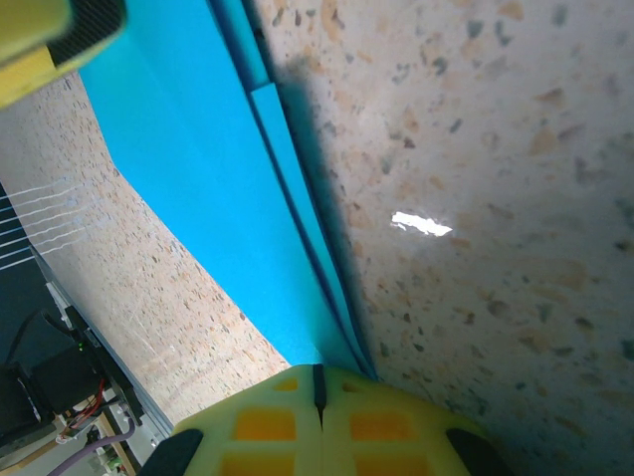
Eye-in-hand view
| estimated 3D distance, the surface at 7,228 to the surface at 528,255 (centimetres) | 79.4 |
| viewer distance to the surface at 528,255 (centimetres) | 4.7 |
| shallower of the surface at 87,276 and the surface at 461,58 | surface at 461,58 |
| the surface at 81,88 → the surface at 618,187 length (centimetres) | 16.2 |
